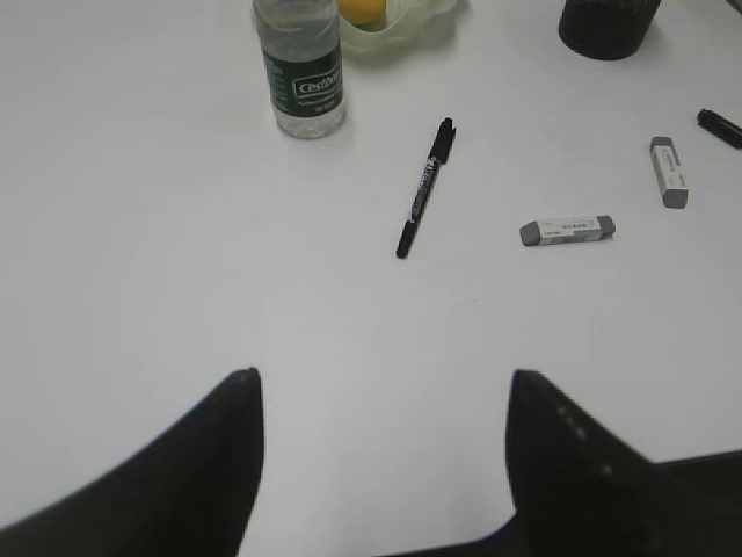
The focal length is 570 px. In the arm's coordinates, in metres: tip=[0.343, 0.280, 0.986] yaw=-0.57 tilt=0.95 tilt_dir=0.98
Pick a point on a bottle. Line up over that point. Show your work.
Bottle: at (297, 29)
Going straight down, the gripper lands at: (364, 548)
Offset right in the picture ~ -0.052 m
Offset up in the picture ~ 0.303 m
Picture right, in the arm's axes = (cos(yaw), sin(yaw)) = (cos(-0.57), sin(-0.57)) = (0.842, -0.540)
Picture up, in the arm's axes = (-sin(yaw), cos(yaw)) = (0.540, 0.842)
Move = offset right * picture right + offset up * picture up = -0.052 * (0.842, -0.540) + 0.303 * (0.540, 0.842) = (0.120, 0.283) m
New position = tip + move = (0.343, 0.280) + (0.120, 0.283) = (0.463, 0.563) m
Distance to move = sqrt(0.120**2 + 0.283**2) = 0.307 m
Lined up to begin with (within 0.02 m)? 0.307 >= 0.02, so no
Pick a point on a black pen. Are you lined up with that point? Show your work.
Black pen: at (446, 132)
Going straight down, the gripper lands at: (364, 548)
Offset right in the picture ~ 0.063 m
Offset up in the picture ~ 0.300 m
Picture right, in the arm's axes = (cos(yaw), sin(yaw)) = (cos(-0.57), sin(-0.57)) = (0.842, -0.540)
Picture up, in the arm's axes = (-sin(yaw), cos(yaw)) = (0.540, 0.842)
Move = offset right * picture right + offset up * picture up = 0.063 * (0.842, -0.540) + 0.300 * (0.540, 0.842) = (0.215, 0.219) m
New position = tip + move = (0.343, 0.280) + (0.215, 0.219) = (0.558, 0.499) m
Distance to move = sqrt(0.215**2 + 0.219**2) = 0.307 m
Lined up (within 0.02 m)? 0.307 >= 0.02, so no
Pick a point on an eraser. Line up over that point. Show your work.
Eraser: at (670, 179)
Going straight down, the gripper lands at: (364, 548)
Offset right in the picture ~ 0.228 m
Offset up in the picture ~ 0.252 m
Picture right, in the arm's axes = (cos(yaw), sin(yaw)) = (cos(-0.57), sin(-0.57)) = (0.842, -0.540)
Picture up, in the arm's axes = (-sin(yaw), cos(yaw)) = (0.540, 0.842)
Move = offset right * picture right + offset up * picture up = 0.228 * (0.842, -0.540) + 0.252 * (0.540, 0.842) = (0.328, 0.089) m
New position = tip + move = (0.343, 0.280) + (0.328, 0.089) = (0.671, 0.369) m
Distance to move = sqrt(0.328**2 + 0.089**2) = 0.340 m
Lined up to begin with (within 0.02 m)? 0.340 >= 0.02, so no
